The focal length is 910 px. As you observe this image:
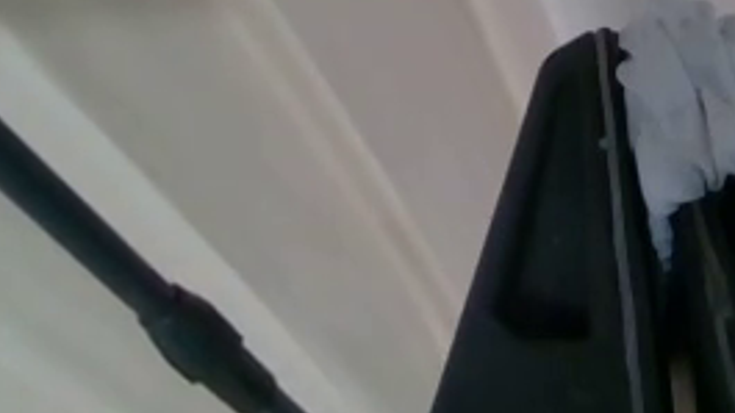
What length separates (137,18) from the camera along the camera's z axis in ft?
1.845

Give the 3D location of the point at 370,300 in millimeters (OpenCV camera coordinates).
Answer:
(6, 76, 776)

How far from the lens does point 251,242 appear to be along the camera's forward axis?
2.406 feet

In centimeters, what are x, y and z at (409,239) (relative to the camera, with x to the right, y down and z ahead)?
(3.4, 2.5, 71.3)

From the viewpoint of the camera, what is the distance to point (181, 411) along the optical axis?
3.234 ft

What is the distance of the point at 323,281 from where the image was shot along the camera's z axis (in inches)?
30.07

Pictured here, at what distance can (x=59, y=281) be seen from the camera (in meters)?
0.809

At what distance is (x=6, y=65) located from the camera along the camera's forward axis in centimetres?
60.5

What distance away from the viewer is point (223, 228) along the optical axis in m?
0.723

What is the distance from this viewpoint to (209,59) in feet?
1.909

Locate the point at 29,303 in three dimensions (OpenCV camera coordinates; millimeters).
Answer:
(-274, 77, 842)

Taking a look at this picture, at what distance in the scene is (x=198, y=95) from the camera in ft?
2.001
